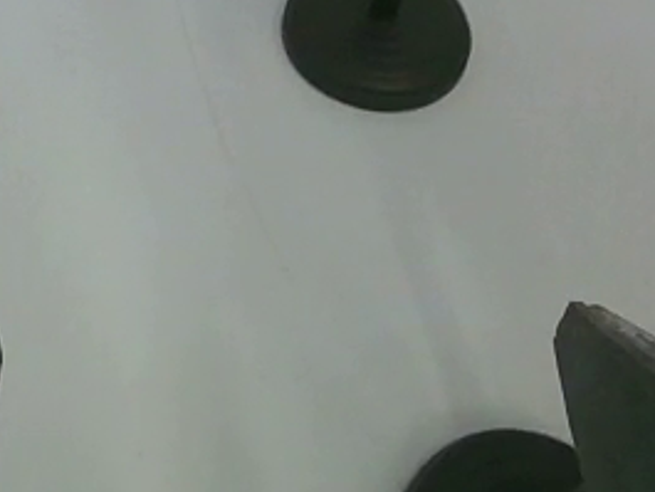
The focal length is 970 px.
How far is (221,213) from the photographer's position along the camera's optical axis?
0.494 meters

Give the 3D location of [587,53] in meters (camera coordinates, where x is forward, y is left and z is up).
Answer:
(0.595, -0.159, 0.119)

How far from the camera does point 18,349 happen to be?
44.1cm

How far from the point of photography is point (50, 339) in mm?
445

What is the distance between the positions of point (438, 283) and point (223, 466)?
5.67 inches

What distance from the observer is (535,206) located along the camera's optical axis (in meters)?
0.530

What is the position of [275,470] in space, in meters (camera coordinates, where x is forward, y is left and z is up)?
(0.433, 0.023, -0.099)

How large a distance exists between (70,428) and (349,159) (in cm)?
20.4

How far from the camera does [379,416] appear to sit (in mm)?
454

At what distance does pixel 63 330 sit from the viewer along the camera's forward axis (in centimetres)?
44.9

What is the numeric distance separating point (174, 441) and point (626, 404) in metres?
0.335

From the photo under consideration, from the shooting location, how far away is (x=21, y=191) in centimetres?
48.2

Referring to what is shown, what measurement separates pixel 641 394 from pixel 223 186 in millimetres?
401

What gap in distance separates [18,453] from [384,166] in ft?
0.782

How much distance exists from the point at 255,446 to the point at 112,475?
64 millimetres

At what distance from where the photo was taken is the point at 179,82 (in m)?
0.533

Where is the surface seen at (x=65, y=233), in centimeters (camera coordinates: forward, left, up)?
(47.4, 13.0, 0.6)

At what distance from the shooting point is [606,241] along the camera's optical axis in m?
0.526

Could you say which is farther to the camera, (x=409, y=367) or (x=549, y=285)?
(x=549, y=285)
